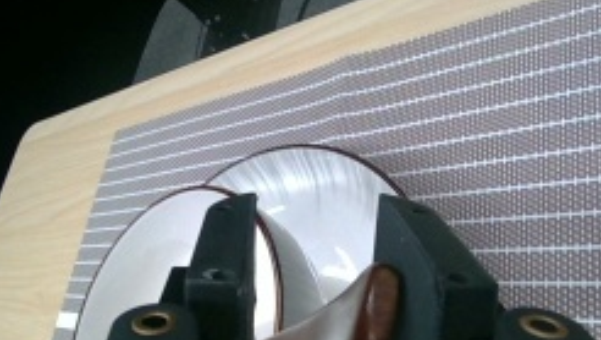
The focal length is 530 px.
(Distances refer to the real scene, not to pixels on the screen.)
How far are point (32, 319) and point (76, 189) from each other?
0.110 meters

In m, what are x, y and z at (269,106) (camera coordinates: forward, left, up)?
(0.326, 0.019, 0.038)

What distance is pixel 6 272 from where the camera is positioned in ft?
1.486

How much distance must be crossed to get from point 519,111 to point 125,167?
0.928 ft

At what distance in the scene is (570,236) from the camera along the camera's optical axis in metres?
0.194

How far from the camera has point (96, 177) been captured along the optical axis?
1.380 ft

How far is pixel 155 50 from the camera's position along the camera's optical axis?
4.968ft

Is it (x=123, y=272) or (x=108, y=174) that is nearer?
(x=123, y=272)

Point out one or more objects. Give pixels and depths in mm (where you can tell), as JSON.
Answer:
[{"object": "brown wooden spoon", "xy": [333, 328]}, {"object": "white bowl", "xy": [321, 182], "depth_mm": 250}]

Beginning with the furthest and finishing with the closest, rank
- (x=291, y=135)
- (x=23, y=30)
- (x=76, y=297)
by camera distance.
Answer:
(x=23, y=30) > (x=76, y=297) > (x=291, y=135)

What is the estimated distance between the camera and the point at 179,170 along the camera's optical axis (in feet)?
1.163

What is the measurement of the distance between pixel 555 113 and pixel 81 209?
34.3 cm

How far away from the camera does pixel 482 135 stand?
23.2cm

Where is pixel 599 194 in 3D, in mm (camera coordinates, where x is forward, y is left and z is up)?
(195, -105, -9)

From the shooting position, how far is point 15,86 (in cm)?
115.9

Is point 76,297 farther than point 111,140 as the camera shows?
No

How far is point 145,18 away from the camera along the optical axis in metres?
1.517

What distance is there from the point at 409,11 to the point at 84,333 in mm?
227
